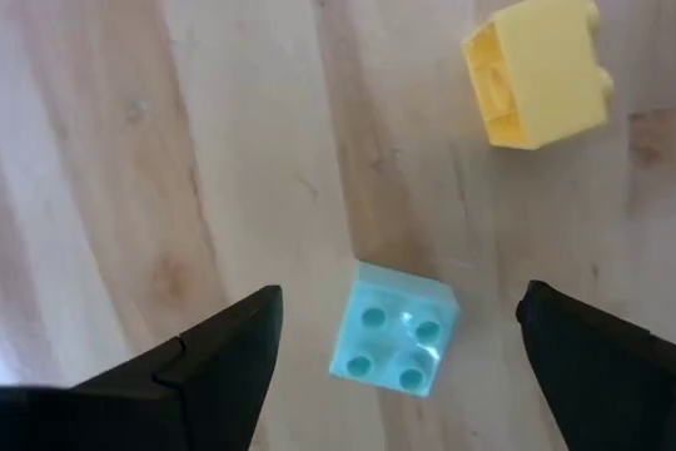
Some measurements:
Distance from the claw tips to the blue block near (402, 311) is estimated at 0.8 centimetres.
